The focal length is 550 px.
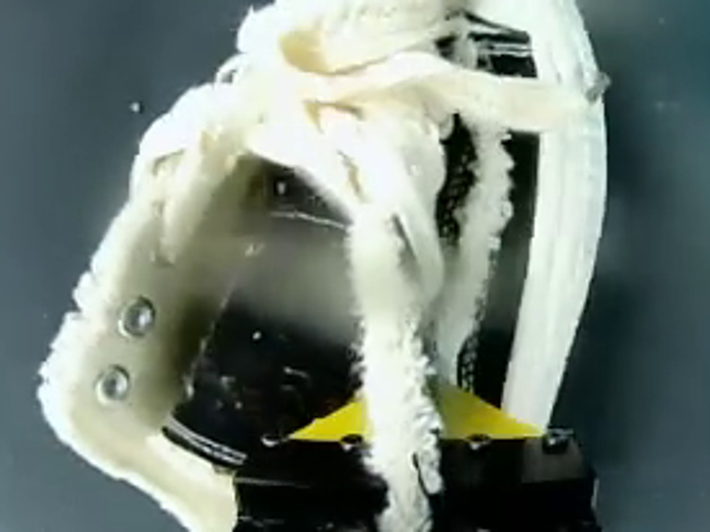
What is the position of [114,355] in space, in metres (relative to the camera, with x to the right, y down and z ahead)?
(-0.052, 0.020, 0.108)

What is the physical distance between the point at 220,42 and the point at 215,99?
10.7cm

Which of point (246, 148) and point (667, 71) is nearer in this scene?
point (246, 148)

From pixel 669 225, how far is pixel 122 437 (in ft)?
0.631

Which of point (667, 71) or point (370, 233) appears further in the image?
point (667, 71)

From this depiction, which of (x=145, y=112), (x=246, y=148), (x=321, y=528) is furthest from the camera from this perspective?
(x=145, y=112)

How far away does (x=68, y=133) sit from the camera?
210mm

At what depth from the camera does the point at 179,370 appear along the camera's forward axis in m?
0.119

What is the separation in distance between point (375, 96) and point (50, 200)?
0.595 ft

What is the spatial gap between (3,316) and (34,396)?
40mm

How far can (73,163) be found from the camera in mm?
211

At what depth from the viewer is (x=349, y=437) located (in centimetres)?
9.8

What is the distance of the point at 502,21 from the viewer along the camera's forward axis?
11.0 cm

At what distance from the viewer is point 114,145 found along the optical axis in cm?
20.7

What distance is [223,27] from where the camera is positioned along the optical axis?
0.198m

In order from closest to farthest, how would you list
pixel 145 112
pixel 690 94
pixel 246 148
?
1. pixel 246 148
2. pixel 690 94
3. pixel 145 112

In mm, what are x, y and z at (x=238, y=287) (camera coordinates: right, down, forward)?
(-27, 5, 124)

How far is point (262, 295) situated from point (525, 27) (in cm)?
8.5

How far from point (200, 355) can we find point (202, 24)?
142mm

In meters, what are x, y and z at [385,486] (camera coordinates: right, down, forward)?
(0.004, 0.037, 0.085)

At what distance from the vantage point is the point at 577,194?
114mm

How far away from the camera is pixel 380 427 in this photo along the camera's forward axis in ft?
0.297

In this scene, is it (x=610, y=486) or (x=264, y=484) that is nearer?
(x=264, y=484)
